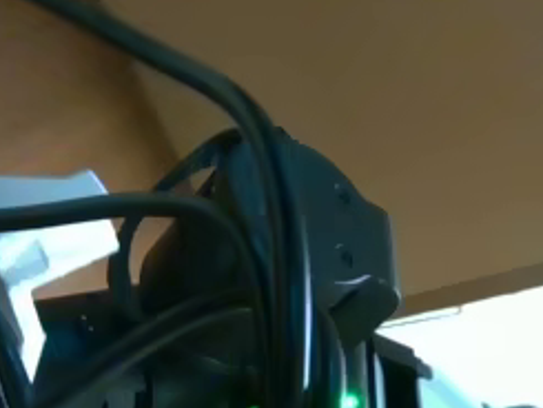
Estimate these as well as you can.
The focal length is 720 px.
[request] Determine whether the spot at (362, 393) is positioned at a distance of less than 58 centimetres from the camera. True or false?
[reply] True
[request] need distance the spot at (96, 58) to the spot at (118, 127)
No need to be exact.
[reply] About 8 centimetres
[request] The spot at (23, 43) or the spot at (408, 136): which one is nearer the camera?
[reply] The spot at (23, 43)
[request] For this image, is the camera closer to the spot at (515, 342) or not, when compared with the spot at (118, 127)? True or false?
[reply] False
